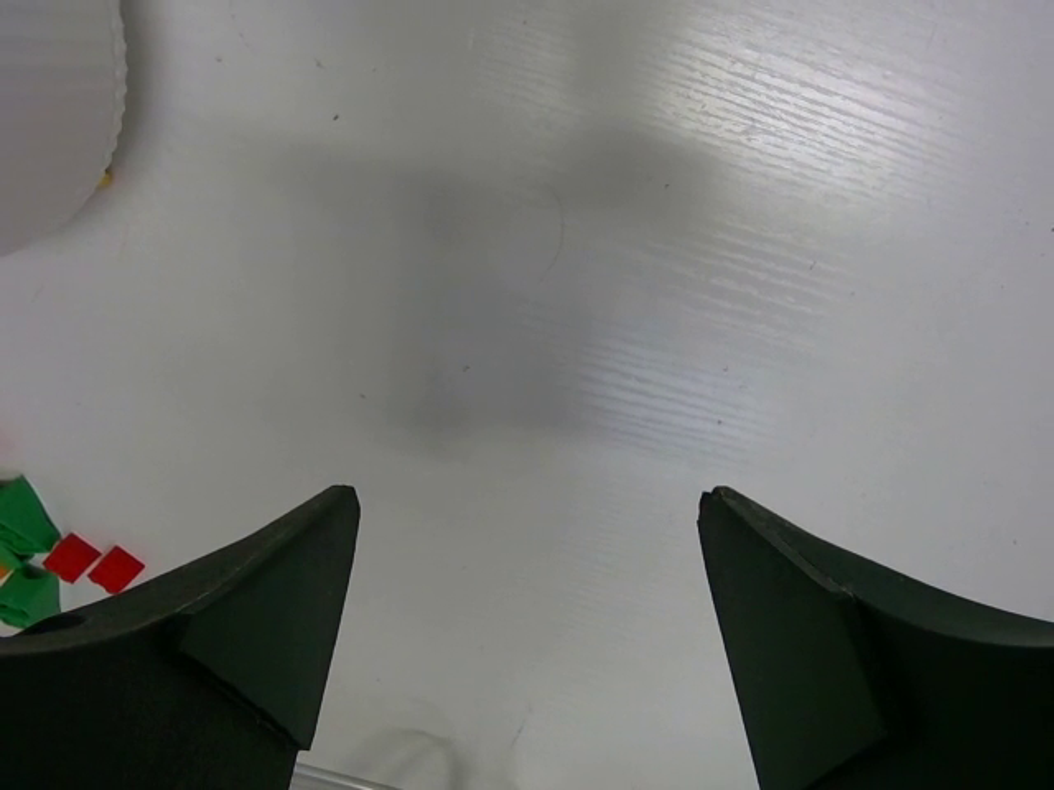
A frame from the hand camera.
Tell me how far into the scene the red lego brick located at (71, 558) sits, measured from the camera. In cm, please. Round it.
29cm
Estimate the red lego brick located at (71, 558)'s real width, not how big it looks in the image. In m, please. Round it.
0.02m
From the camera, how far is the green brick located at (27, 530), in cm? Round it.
28cm
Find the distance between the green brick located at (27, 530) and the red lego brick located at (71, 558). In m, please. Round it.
0.02m
